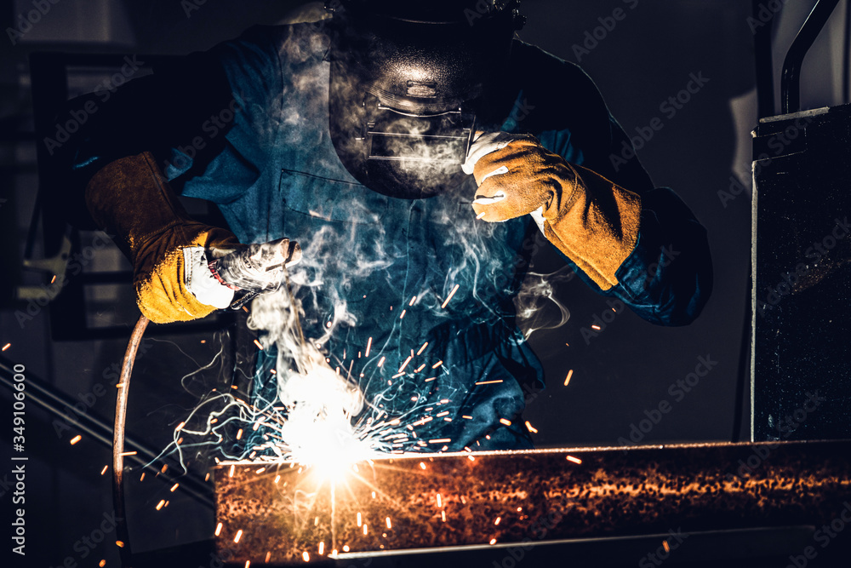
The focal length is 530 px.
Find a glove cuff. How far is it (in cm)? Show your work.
Pixel: (152, 235)
Edges: (117, 160), (193, 318)
Apparent size = √((193 - 117)² + (318 - 160)²) = 175 px
Physical size ≈ 18.3 cm
Depth = focal length × physical size / apparent size = 530 × 18.3 / 175 = 55.4 cm
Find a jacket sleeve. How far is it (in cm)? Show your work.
Pixel: (661, 215)
Edges: (539, 52), (692, 320)
Apparent size = √((692 - 539)² + (320 - 52)²) = 309 px
Physical size ≈ 40.2 cm
Depth = focal length × physical size / apparent size = 530 × 40.2 / 309 = 69.0 cm
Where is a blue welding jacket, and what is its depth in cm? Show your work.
Pixel: (417, 240)
Edges: (81, 151), (689, 321)
Apparent size = √((689 - 81)² + (321 - 151)²) = 631 px
Physical size ≈ 80.4 cm
Depth = focal length × physical size / apparent size = 530 × 80.4 / 631 = 67.5 cm
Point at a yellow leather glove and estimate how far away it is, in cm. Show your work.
Pixel: (556, 202)
Edges: (470, 149), (631, 249)
Apparent size = √((631 - 470)² + (249 - 149)²) = 190 px
Physical size ≈ 21.4 cm
Depth = focal length × physical size / apparent size = 530 × 21.4 / 190 = 59.7 cm
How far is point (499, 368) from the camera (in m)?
0.695
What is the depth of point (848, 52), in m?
0.681
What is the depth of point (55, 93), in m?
0.789
